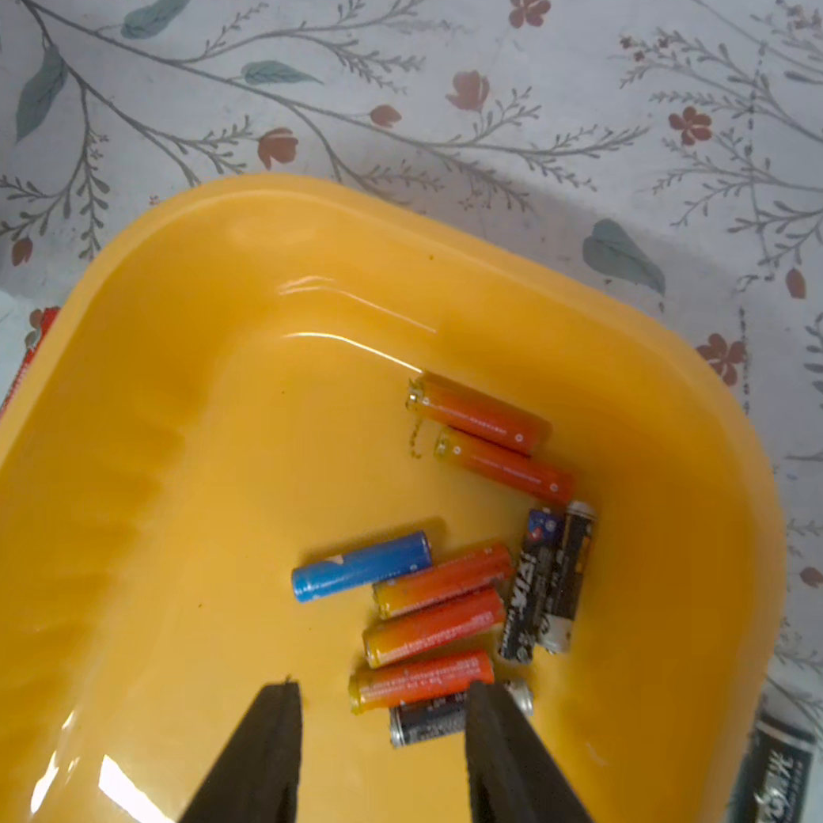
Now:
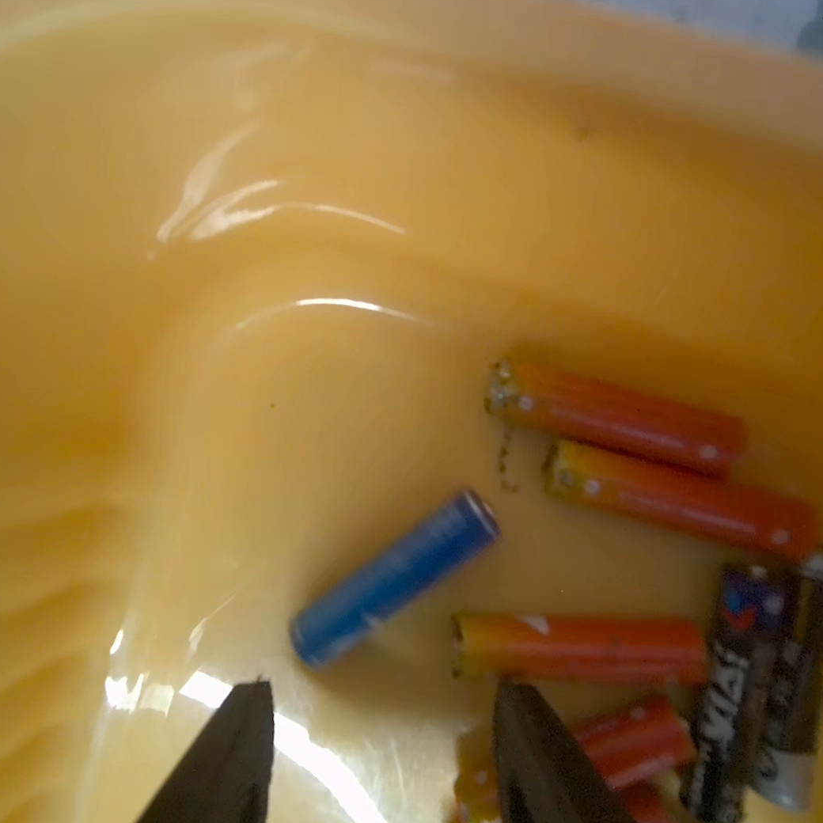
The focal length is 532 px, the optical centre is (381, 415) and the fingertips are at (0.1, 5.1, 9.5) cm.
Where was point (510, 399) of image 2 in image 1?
[418, 399]
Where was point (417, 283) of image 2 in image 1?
[373, 331]
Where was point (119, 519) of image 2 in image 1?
[179, 446]
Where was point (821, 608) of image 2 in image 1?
[576, 531]
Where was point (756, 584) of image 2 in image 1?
[543, 515]
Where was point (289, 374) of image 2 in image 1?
[294, 372]
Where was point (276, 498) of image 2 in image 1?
[276, 448]
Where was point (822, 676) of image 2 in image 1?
[576, 572]
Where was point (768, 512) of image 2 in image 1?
[548, 474]
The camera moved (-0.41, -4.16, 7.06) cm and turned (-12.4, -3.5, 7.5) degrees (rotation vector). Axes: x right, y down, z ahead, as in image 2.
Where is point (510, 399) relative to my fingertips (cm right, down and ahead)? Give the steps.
Same point in image 1: (418, 399)
Lens distortion: small
Without the rotation = (418, 399) rotated by (12.4, 3.5, -7.5) degrees = (442, 274)
Disparity in y = 274 - 399 = -125 px
Pixels from centre = 274 - 415 = -141 px
Depth = (focal length * move down - pixels from centre * move ahead) / disparity = (532 * (-4.16) - (-141) * 7.06) / (-125) = (-2213.12 - (-995.46)) / (-125) = -1217.66 / (-125) = 9.7 cm
Right of the camera = (x - centre x) * depth / focal length = (510 - 381) * 9.7 / 532 = 2.4 cm
Down from the camera = (y - centre y) * depth / focal length = (399 - 415) * 9.7 / 532 = -0.3 cm
From the fingertips = (right, down, depth) - fingertips = (2.4, -0.3, 9.7) - (0.1, 5.1, 9.5) = (2.3, -5.4, 0.2) cm
Between the fingers? no
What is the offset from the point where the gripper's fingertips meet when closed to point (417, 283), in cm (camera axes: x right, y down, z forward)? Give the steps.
Same point in image 1: (373, 331)
Lens distortion: small
Without the rotation = (373, 331) rotated by (12.4, 3.5, -7.5) degrees = (387, 207)
Disparity in y = 207 - 283 = -76 px
Pixels from centre = 207 - 415 = -208 px
Depth = (focal length * move down - pixels from centre * move ahead) / disparity = (532 * (-4.16) - (-208) * 7.06) / (-76) = (-2213.12 - (-1468.48)) / (-76) = -744.64 / (-76) = 9.8 cm
Right of the camera: about 0.7 cm
Down from the camera: about -2.2 cm
From the fingertips = (right, down, depth) - fingertips = (0.7, -2.2, 9.8) - (0.1, 5.1, 9.5) = (0.6, -7.3, 0.3) cm
Between the fingers? no
